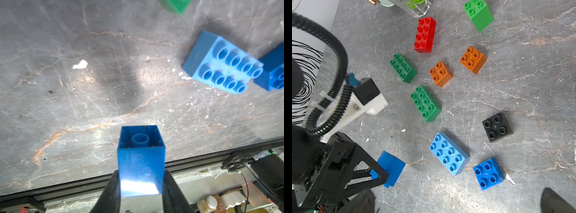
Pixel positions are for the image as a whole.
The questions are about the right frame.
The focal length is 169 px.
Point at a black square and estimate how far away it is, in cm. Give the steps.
Position in the image: (497, 126)
Opposite edges: (485, 131), (508, 121)
Apparent size = sqrt((508 - 485)^2 + (131 - 121)^2) = 25 px
Actual size: about 3.5 cm
Depth = focal length * actual size / apparent size = 169 * 3.5 / 25 = 23.7 cm
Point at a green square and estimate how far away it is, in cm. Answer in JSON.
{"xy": [478, 12], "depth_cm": 26.9}
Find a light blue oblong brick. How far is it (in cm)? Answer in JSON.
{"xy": [449, 152], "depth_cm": 27.0}
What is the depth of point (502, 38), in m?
0.282
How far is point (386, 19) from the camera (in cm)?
45.2
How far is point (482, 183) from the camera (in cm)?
23.8
